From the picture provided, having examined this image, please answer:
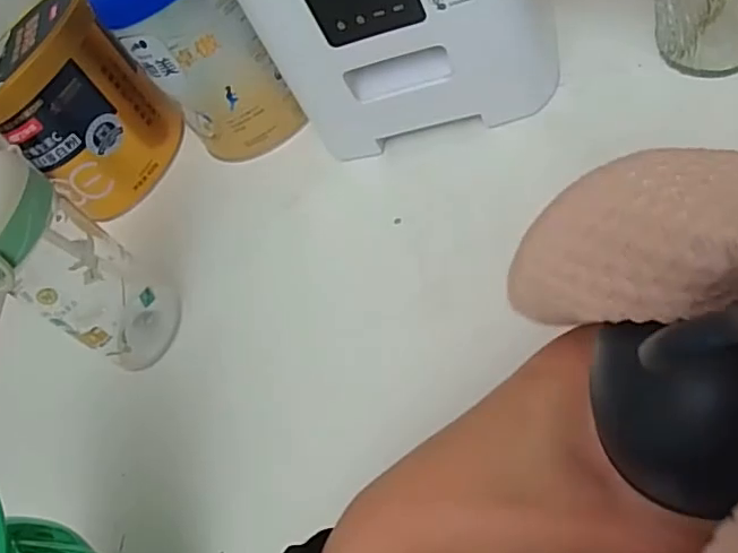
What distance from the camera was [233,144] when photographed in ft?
1.774

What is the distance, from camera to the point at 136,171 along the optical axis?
1.906ft

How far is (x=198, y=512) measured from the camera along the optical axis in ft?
1.351

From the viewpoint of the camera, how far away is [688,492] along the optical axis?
168 millimetres

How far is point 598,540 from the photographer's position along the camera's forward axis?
0.631ft

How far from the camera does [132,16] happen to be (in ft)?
1.433

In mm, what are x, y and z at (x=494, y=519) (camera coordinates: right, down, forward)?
(37, 76, 207)

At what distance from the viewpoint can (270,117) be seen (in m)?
0.519

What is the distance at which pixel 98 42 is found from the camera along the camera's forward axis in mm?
514

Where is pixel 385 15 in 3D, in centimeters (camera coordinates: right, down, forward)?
(0.2, -14.8, 38.3)

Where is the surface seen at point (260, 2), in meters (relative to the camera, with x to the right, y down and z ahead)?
(-0.074, -0.159, 0.391)

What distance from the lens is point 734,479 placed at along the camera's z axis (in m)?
0.158
